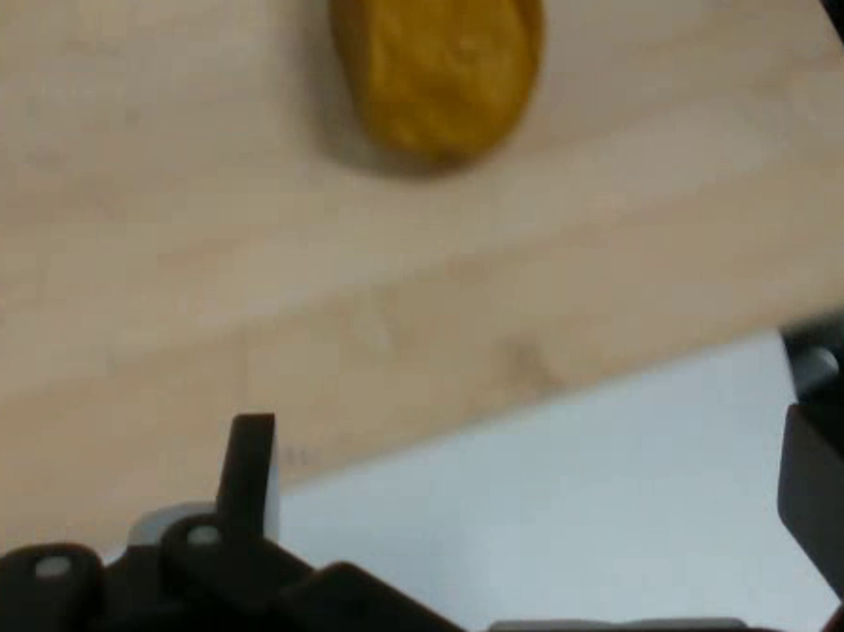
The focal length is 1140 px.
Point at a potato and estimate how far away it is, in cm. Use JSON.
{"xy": [438, 4], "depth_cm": 30.8}
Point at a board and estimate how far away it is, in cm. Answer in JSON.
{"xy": [17, 239], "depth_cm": 31.2}
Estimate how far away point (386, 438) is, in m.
0.296
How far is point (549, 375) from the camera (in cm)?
30.5
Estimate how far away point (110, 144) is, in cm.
32.4
